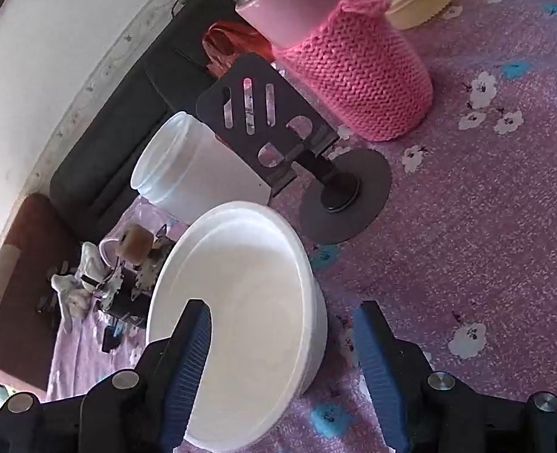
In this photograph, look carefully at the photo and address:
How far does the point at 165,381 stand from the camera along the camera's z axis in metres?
0.083

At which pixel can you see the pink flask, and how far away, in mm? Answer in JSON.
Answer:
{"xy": [334, 38], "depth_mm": 201}

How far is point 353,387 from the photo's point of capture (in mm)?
197

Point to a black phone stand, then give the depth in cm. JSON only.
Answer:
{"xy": [286, 135], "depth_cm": 24.5}

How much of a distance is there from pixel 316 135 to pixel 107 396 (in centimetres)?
20.9

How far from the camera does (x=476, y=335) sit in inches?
6.38

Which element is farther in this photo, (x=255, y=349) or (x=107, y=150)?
(x=107, y=150)

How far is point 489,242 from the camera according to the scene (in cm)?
17.9

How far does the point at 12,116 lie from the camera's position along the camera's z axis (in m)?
1.430

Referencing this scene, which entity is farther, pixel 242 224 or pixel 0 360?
pixel 0 360

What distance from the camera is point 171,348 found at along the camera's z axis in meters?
0.095

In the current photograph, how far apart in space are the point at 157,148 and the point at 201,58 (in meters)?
1.038

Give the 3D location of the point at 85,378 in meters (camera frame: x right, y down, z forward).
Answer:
(-0.291, 0.231, 0.469)

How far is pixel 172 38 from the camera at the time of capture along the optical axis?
1209mm

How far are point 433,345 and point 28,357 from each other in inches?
61.96

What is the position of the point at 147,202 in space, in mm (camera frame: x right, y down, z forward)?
(-222, -39, 596)

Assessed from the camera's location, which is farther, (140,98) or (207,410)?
(140,98)

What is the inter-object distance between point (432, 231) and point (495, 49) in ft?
0.521

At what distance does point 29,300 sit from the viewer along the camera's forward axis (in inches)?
52.05
